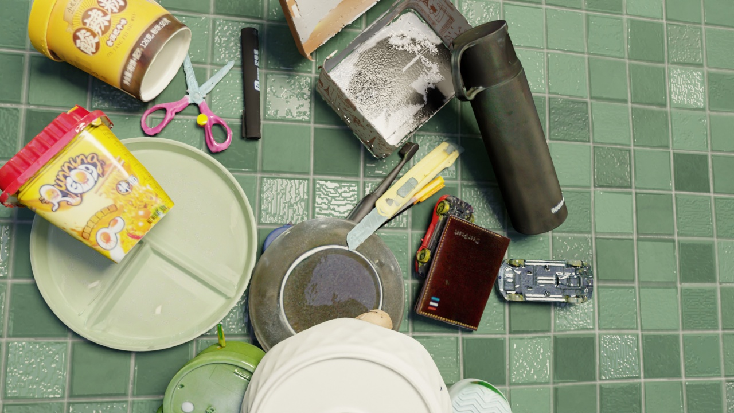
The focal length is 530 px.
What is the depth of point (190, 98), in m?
0.60
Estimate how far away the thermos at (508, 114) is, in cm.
59.4
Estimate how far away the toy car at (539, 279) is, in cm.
65.5
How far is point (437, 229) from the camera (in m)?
0.62
